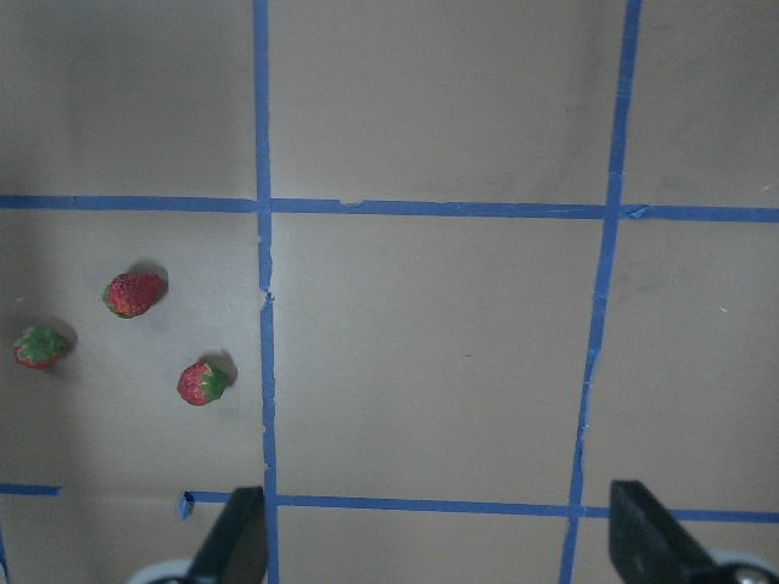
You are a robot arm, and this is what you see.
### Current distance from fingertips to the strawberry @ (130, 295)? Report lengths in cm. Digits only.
30.4

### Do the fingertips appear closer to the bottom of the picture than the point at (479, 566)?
no

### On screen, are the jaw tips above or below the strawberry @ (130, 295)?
below

